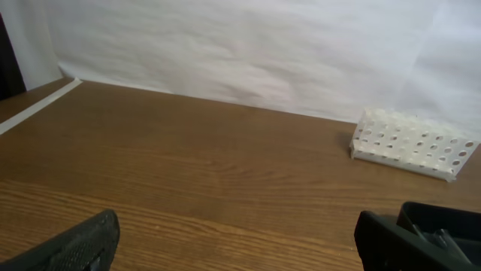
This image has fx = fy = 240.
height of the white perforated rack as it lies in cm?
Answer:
Around 8.8 centimeters.
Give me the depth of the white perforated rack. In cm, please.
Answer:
Around 43.2 centimeters.
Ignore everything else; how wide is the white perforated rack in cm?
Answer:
Around 9.5 centimeters.
